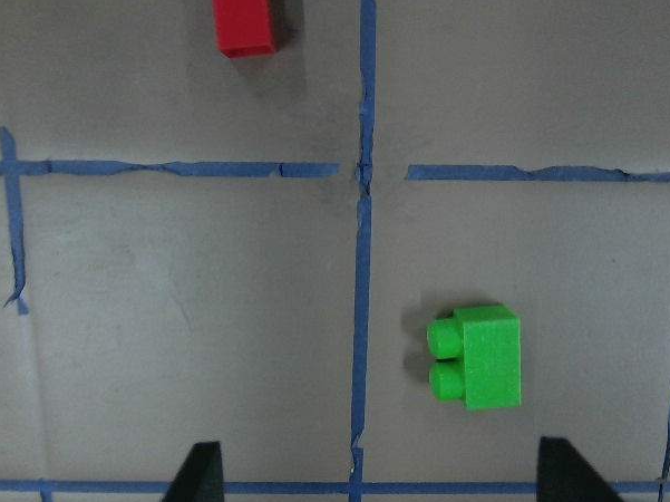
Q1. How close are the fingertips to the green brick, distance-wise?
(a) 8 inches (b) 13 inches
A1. a

